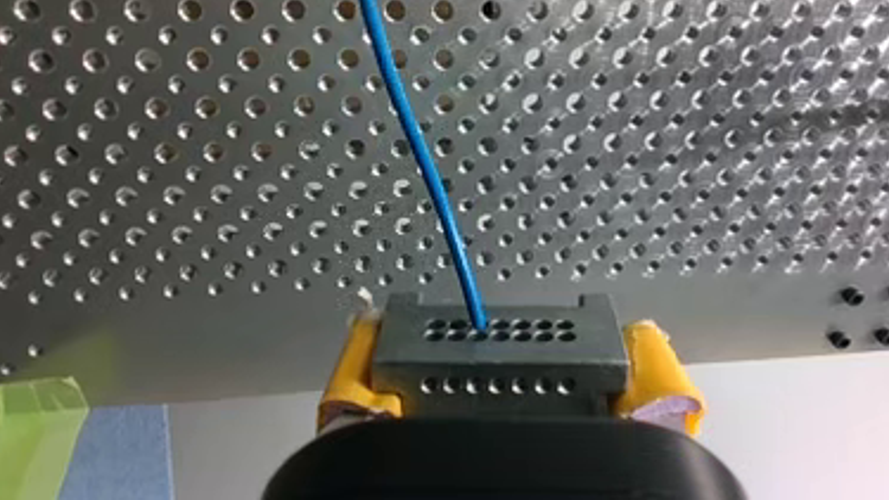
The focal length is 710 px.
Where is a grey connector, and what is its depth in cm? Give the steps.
Pixel: (491, 342)
Endpoints: (373, 355), (624, 355)
Span in the image = 624 - 373 = 251 px
Physical span ~ 4.2 cm
Distance = focal length * physical span / span in the image = 710 * 4.2 / 251 = 11.9 cm
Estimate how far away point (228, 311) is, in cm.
35.3
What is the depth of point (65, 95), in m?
0.29
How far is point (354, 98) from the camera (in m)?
0.32
